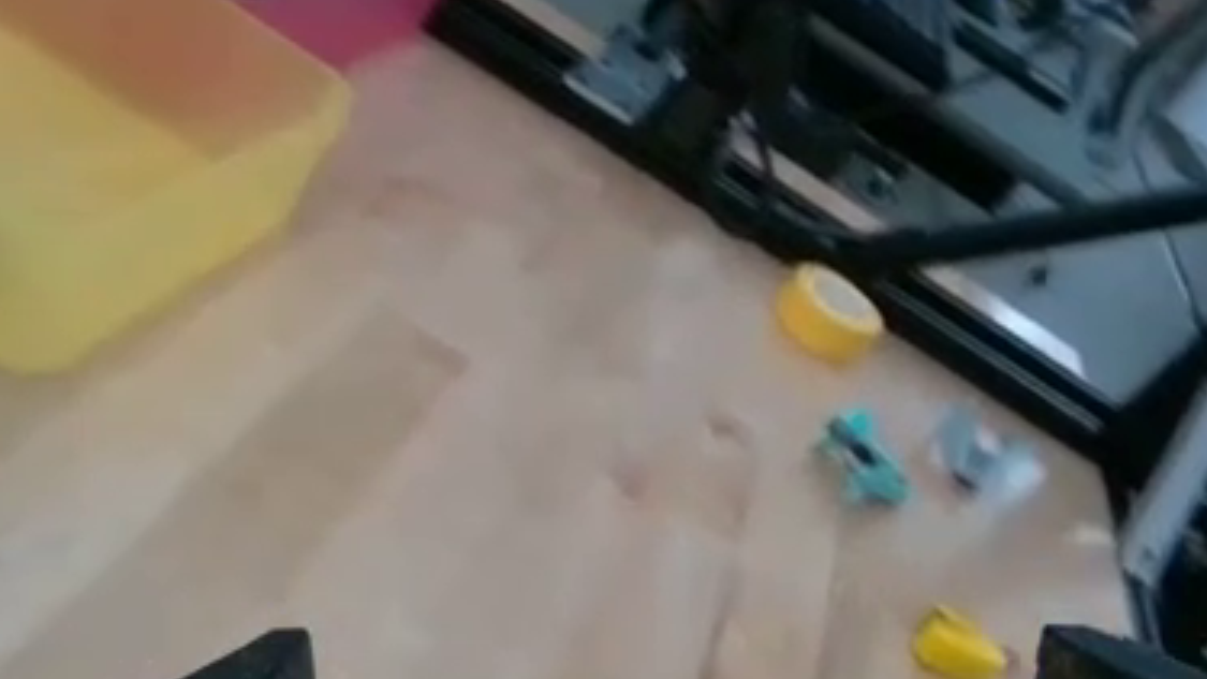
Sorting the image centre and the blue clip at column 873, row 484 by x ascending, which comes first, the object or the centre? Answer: the centre
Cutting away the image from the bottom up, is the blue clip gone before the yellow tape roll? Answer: yes
